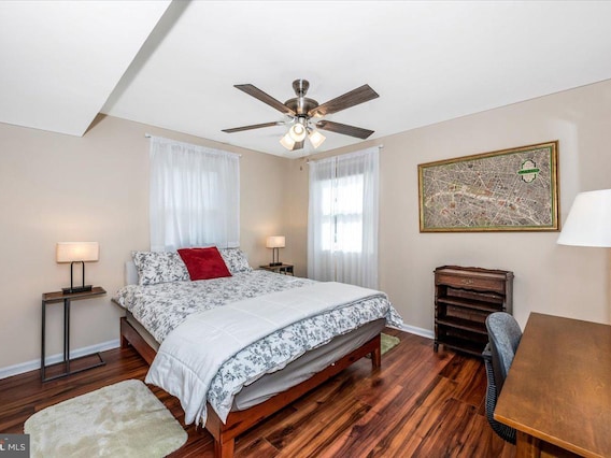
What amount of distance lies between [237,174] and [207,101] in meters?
1.56

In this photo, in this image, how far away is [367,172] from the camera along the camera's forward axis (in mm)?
3981

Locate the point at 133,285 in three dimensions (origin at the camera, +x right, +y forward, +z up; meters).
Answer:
(-1.85, 3.06, -0.61)

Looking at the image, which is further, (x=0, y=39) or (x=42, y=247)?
(x=42, y=247)

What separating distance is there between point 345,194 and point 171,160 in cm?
239

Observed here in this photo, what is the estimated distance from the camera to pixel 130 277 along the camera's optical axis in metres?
3.23

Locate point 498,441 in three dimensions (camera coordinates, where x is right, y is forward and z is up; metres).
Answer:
(1.17, 1.78, -1.30)

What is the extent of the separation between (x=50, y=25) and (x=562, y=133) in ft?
12.4

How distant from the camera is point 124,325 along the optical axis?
3043mm

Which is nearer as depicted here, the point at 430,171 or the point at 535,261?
the point at 535,261

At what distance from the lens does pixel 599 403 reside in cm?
87

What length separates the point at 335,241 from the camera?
14.3ft

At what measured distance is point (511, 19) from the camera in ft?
5.69

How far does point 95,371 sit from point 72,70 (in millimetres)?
2485

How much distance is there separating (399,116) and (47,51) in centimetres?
296

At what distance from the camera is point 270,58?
2.05m

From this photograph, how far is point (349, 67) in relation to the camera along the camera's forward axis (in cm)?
218

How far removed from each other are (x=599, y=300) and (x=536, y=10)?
7.74 feet

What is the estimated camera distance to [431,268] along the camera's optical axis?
3.46 m

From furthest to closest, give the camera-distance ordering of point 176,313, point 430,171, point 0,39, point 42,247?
point 430,171
point 42,247
point 176,313
point 0,39

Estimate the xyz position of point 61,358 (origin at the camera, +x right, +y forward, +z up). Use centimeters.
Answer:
(-241, 280, -128)

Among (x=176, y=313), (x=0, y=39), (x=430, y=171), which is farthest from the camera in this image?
(x=430, y=171)

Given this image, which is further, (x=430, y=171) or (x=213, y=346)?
(x=430, y=171)
